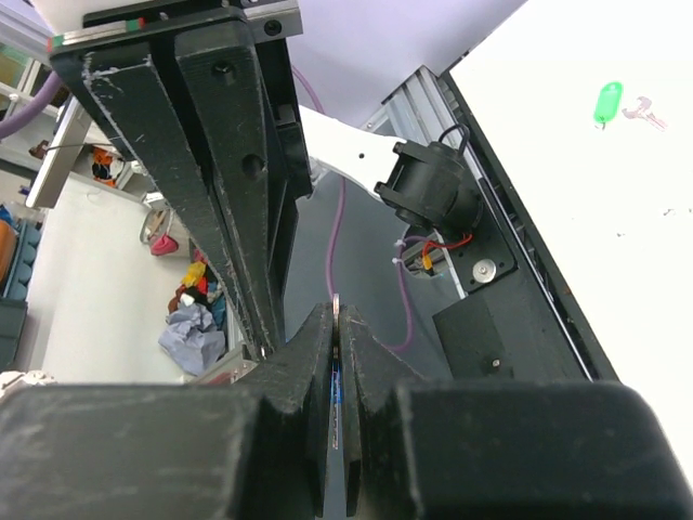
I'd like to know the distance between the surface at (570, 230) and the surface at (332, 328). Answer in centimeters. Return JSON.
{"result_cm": 41.2}
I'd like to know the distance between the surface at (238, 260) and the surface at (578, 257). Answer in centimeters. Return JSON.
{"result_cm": 39.8}
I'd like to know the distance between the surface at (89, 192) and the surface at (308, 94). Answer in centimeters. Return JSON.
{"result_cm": 235.9}
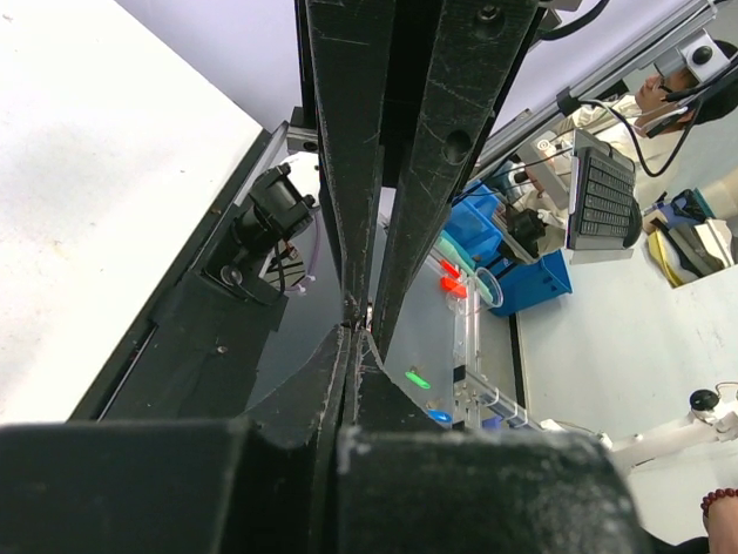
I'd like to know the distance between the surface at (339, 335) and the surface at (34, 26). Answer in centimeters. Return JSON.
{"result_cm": 69.7}
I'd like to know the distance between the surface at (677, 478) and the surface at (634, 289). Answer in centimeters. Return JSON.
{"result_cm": 101.5}
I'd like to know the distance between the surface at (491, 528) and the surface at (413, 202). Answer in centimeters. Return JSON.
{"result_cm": 11.8}
